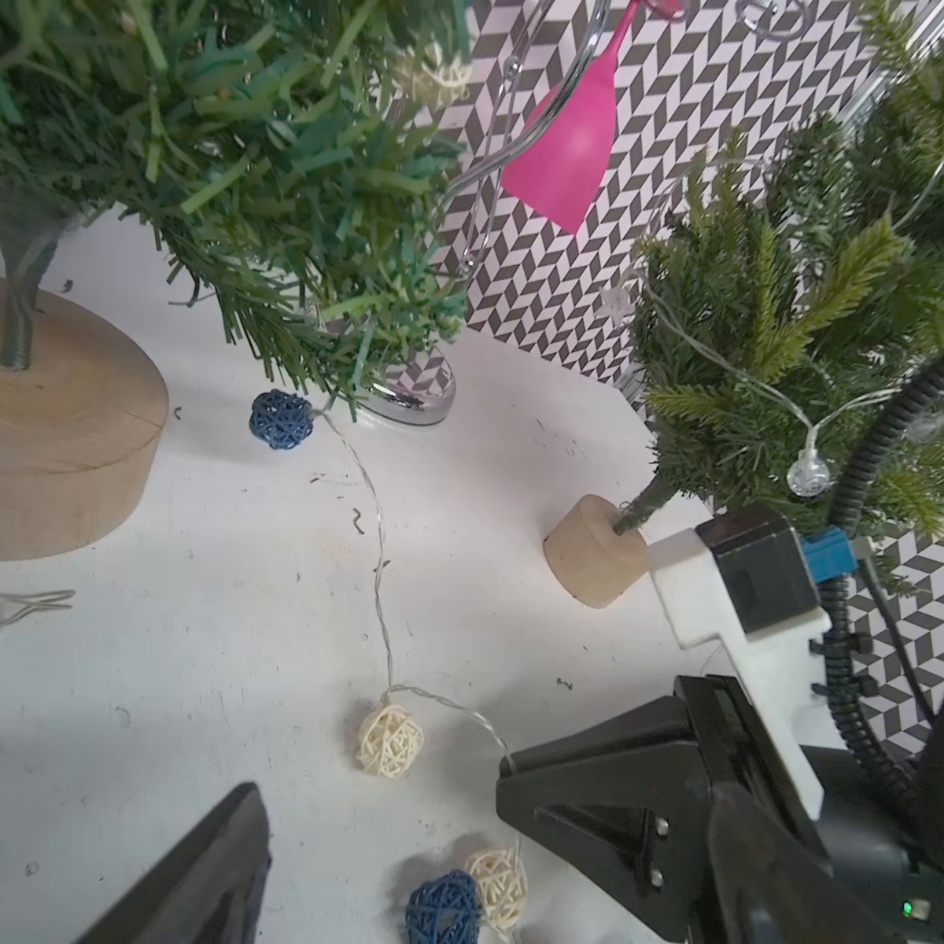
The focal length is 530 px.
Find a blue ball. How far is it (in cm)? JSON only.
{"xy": [281, 424], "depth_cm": 27.6}
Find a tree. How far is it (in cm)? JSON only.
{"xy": [916, 221], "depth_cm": 28.5}
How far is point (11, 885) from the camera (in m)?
0.16
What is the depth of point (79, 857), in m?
0.17
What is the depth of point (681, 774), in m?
0.18
